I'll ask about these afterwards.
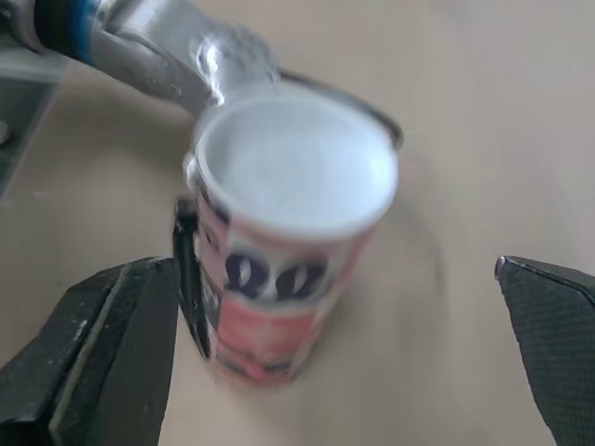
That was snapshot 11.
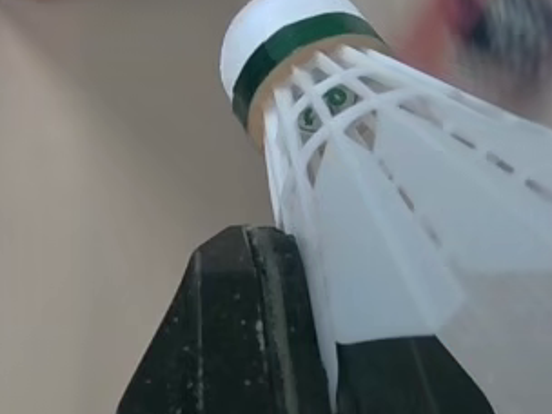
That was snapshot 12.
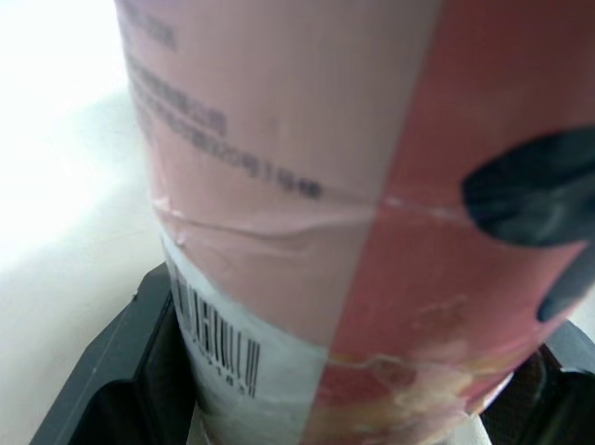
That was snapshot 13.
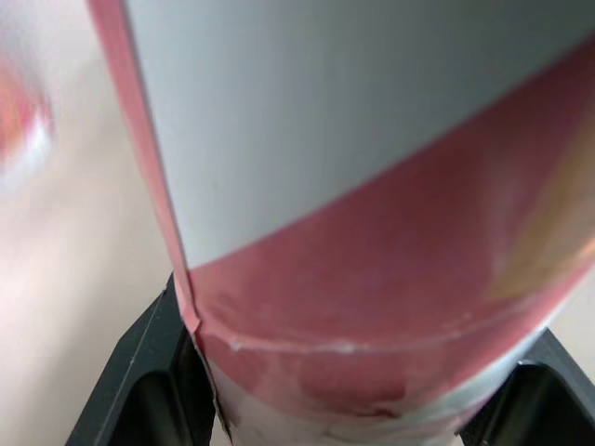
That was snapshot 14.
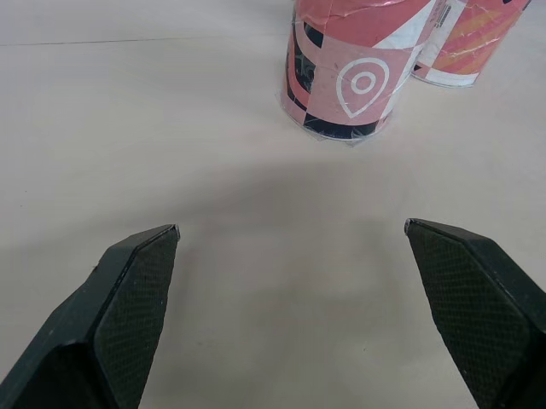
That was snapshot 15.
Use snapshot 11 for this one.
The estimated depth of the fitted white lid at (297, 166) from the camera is sixteen centimetres.
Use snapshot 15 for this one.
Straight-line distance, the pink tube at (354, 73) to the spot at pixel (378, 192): five centimetres.
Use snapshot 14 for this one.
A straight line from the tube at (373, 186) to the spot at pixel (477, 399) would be four centimetres long.
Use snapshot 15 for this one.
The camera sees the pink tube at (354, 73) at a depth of fourteen centimetres.
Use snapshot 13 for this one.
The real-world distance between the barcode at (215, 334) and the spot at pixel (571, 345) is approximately six centimetres.
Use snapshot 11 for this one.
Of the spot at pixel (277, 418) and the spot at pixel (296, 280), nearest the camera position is the spot at pixel (296, 280).
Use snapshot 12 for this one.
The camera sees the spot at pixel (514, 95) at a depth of twenty-eight centimetres.
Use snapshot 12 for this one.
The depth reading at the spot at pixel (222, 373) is six centimetres.
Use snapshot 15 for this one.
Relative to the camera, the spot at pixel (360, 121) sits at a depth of sixteen centimetres.
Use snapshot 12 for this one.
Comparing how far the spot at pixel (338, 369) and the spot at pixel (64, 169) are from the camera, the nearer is the spot at pixel (338, 369).
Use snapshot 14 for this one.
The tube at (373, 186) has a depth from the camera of five centimetres.
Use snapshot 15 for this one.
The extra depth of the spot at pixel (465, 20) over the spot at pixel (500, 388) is thirteen centimetres.
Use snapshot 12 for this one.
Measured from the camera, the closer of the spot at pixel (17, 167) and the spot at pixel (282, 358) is the spot at pixel (282, 358).
